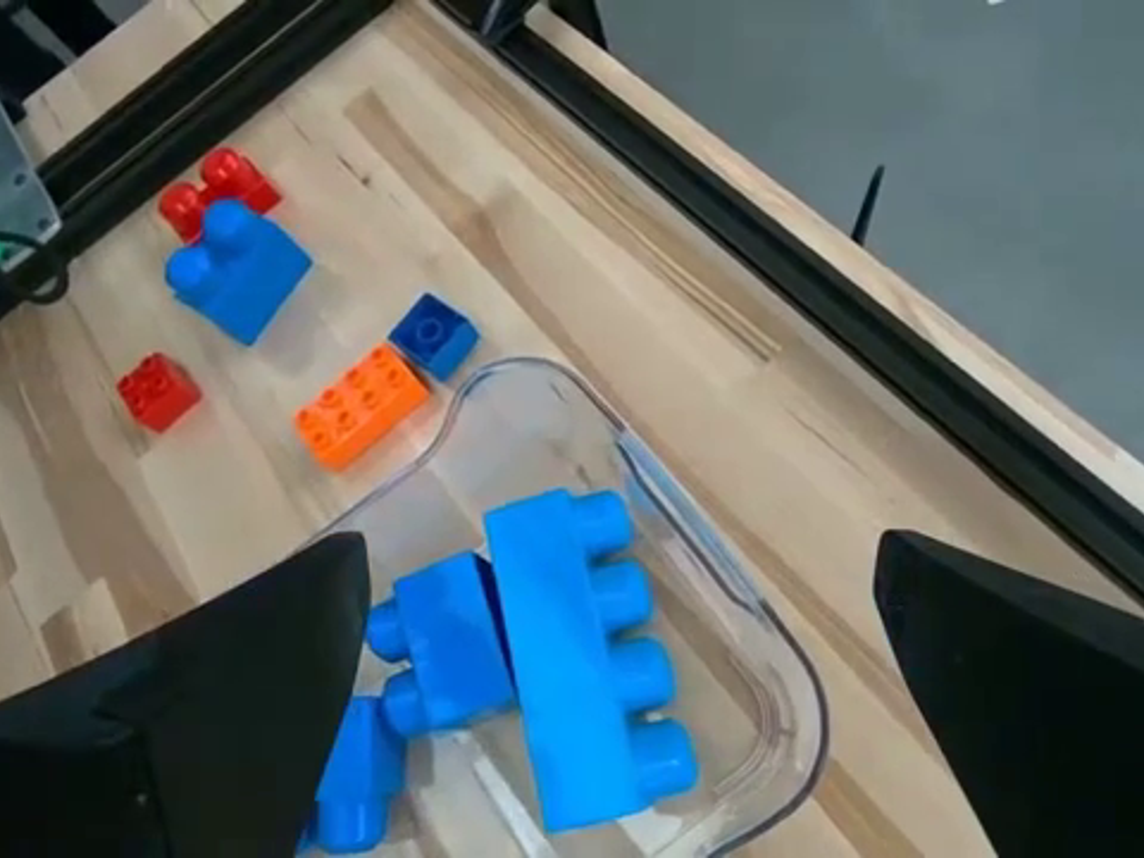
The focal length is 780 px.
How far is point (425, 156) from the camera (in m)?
0.473
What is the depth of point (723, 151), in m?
0.412
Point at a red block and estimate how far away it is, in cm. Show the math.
Location: (158, 392)
Opposite edges: (133, 413), (184, 369)
Apparent size = √((184 − 133)² + (413 − 369)²) = 67 px
True size ≈ 3.6 cm
Depth = focal length × true size ÷ apparent size = 780 × 3.6 ÷ 67 = 41.9 cm
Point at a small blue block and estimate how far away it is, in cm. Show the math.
Location: (434, 334)
Opposite edges: (408, 314), (464, 359)
Apparent size = √((464 − 408)² + (359 − 314)²) = 72 px
True size ≈ 3.7 cm
Depth = focal length × true size ÷ apparent size = 780 × 3.7 ÷ 72 = 40.1 cm
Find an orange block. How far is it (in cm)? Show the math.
Location: (377, 394)
Opposite edges: (311, 447), (409, 368)
Apparent size = √((409 − 311)² + (447 − 368)²) = 126 px
True size ≈ 6.4 cm
Depth = focal length × true size ÷ apparent size = 780 × 6.4 ÷ 126 = 39.6 cm
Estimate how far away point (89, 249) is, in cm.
52.2
